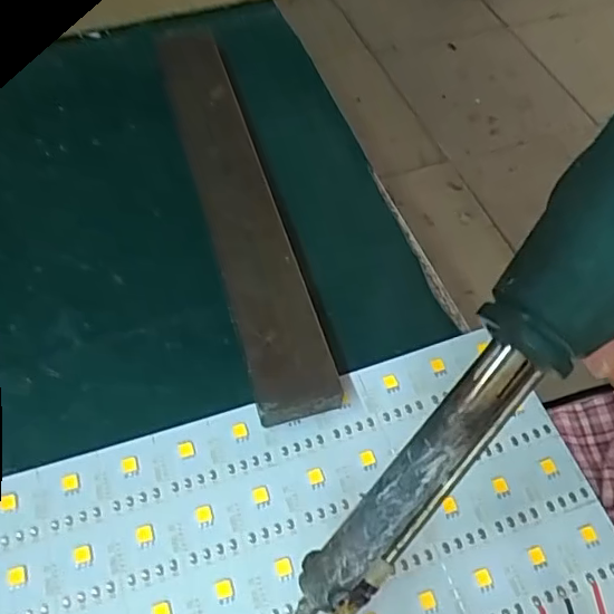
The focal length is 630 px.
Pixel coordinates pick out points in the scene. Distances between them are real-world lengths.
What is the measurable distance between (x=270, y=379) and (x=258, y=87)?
17.3cm

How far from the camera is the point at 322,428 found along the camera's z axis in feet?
0.730

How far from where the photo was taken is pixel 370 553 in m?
0.157

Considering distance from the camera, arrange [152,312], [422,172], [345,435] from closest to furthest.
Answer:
1. [345,435]
2. [152,312]
3. [422,172]

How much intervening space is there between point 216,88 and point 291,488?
0.182 meters

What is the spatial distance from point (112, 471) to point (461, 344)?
0.134 metres

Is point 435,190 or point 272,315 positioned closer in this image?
point 272,315

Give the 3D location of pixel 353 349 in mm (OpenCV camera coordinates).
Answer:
(18, 16, 239)

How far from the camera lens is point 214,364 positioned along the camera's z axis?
23.5 centimetres

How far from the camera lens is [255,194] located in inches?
10.08

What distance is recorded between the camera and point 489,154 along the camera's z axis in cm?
156.8

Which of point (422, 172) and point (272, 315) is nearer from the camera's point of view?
point (272, 315)

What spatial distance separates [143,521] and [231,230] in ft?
0.366

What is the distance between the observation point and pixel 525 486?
0.213 metres

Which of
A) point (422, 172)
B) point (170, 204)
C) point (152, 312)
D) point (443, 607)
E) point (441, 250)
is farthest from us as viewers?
point (422, 172)

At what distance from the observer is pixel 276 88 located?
31.8cm

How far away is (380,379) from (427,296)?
0.143 ft

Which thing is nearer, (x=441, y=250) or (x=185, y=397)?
(x=185, y=397)

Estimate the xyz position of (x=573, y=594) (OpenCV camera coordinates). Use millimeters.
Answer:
(83, 90, 196)

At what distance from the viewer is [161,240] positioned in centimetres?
26.3

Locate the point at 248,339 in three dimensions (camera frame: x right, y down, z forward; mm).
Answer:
(-21, 12, 223)

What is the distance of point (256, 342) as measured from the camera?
222 mm

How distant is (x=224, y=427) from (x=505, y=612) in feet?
0.353
